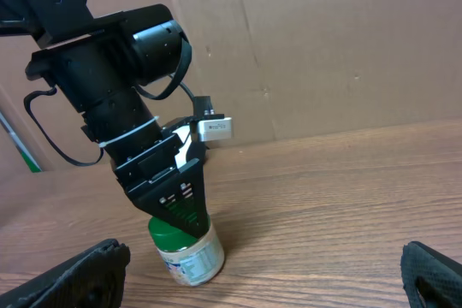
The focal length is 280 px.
How far are the pincers' tips from the jar at (191, 253)? In metres, please. -> approximately 0.235 meters
